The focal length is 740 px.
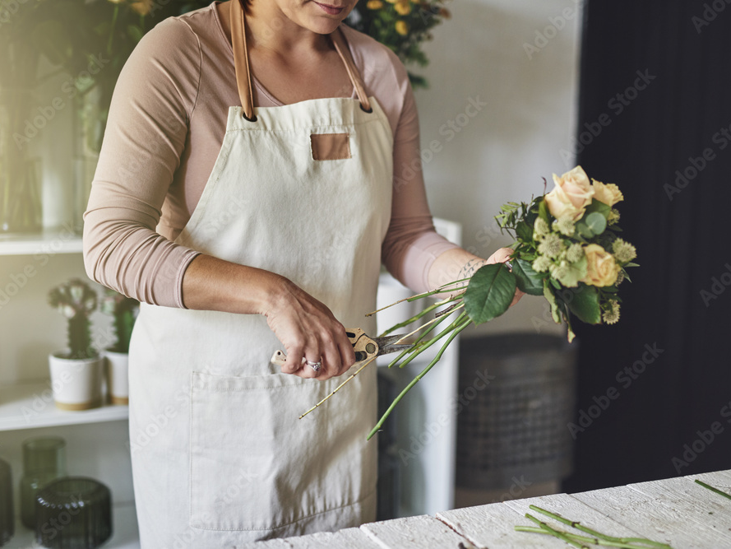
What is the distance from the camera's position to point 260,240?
128 centimetres

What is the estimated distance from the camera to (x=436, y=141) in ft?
8.03

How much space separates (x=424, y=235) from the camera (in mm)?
1500

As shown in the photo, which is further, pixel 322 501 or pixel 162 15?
pixel 162 15

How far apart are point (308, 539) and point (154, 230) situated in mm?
544

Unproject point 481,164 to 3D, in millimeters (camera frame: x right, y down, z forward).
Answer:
(399, -379, 2541)

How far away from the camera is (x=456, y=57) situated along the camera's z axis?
245cm

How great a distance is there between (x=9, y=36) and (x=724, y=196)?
2.01m

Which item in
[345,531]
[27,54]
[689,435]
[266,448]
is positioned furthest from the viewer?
[689,435]

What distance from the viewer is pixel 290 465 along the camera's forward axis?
1.34 metres

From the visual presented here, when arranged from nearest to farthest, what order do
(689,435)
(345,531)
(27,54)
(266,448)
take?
(345,531) → (266,448) → (27,54) → (689,435)

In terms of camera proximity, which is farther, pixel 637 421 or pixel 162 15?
pixel 637 421

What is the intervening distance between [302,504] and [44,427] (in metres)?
1.05

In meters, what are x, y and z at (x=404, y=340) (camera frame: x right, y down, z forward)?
(0.08, 0.13, 1.41)

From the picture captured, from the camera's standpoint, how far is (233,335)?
132cm

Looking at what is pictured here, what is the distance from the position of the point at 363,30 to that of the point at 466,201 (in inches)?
29.8

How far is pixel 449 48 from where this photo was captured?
2.43 metres

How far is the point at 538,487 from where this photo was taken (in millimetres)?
2807

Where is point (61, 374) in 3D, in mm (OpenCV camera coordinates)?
(-727, 238, 1786)

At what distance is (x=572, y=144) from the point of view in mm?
2691

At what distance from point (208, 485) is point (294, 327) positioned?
42 centimetres

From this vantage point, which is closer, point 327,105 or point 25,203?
point 327,105

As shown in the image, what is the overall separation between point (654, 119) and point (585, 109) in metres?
0.30
